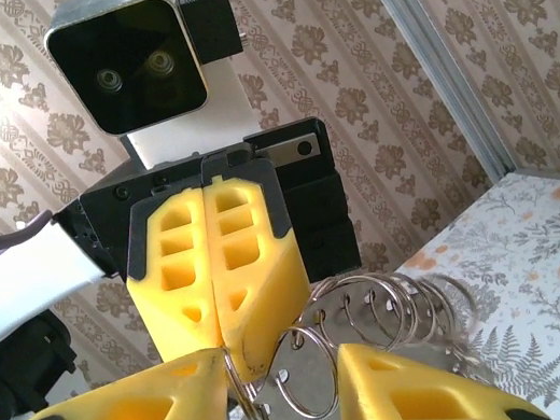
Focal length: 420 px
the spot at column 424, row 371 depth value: 0.076 m
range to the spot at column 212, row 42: 0.144 m
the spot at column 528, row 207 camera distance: 0.699 m
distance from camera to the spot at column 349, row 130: 0.798 m
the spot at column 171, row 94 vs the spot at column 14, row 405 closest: The spot at column 171, row 94
